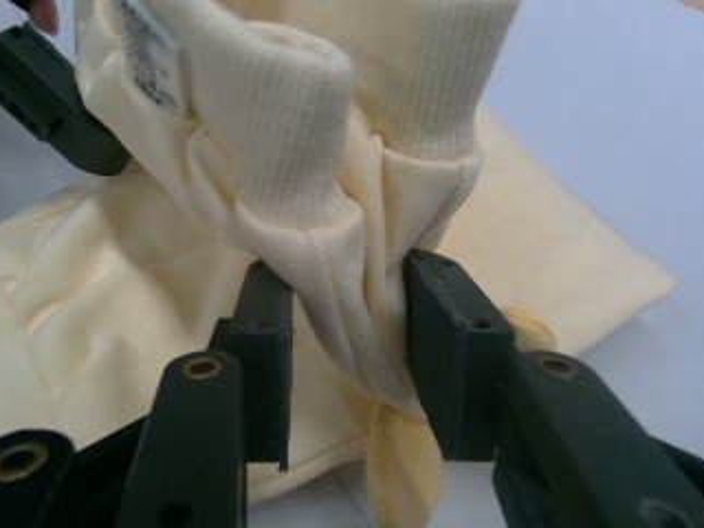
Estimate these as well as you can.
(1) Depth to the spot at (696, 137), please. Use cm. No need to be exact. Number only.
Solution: 22
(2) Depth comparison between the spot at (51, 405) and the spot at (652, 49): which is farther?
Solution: spot at (652, 49)
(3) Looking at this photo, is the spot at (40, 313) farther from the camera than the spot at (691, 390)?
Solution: No.
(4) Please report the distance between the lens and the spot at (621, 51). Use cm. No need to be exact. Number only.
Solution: 26
